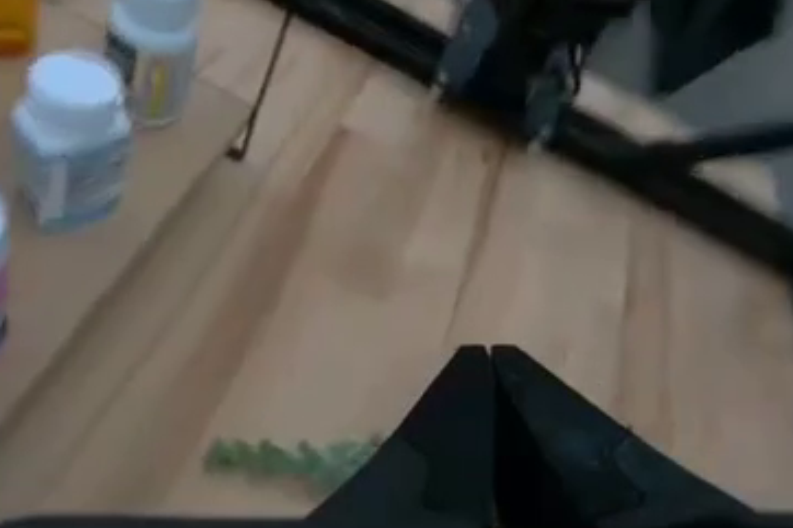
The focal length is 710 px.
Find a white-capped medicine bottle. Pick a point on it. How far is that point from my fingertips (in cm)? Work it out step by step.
Where the fingertips would meet: at (493, 384), depth ~ 11.0 cm
White-capped medicine bottle: at (69, 110), depth ~ 32.1 cm
Ahead = object depth - fingertip depth = 32.1 - 11.0 = 21.1 cm
Right of the fingertips ~ -17.4 cm
Down from the fingertips ~ -8.7 cm
Straight-line distance = sqrt(ahead**2 + right**2 + down**2) = sqrt(21.1**2 + (-17.4)**2 + (-8.7)**2) = 28.7 cm
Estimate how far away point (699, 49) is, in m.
0.36
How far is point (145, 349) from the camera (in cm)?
39.7
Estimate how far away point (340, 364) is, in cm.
44.4
